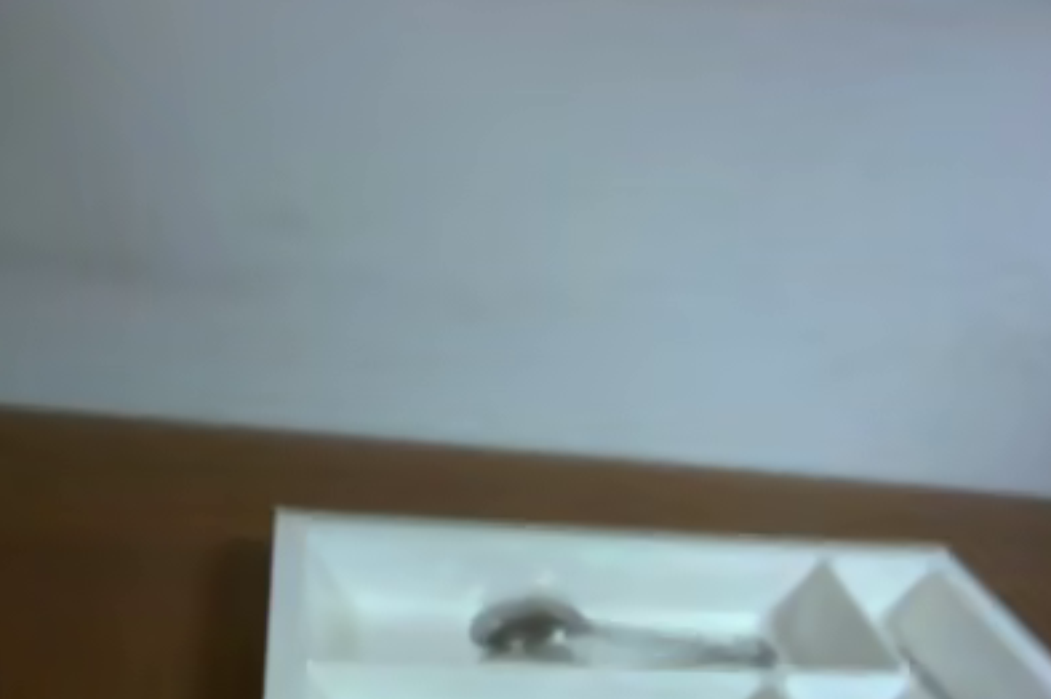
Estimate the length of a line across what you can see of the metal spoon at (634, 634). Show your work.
Physical size ≈ 19.0 cm
Edge pixels: (473, 623), (768, 644)
Apparent size = √((768 − 473)² + (644 − 623)²) = 296 px
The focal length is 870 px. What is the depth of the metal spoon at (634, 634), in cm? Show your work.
Depth = focal length × physical size ÷ apparent size = 870 × 19.0 ÷ 296 = 55.8 cm
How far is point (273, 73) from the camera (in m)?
0.57
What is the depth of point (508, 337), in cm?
67.1
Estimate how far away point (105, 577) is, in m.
0.52
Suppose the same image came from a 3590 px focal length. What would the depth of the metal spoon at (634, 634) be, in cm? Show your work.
Depth = focal length × physical size ÷ apparent size = 3590 × 19.0 ÷ 296 = 230.4 cm
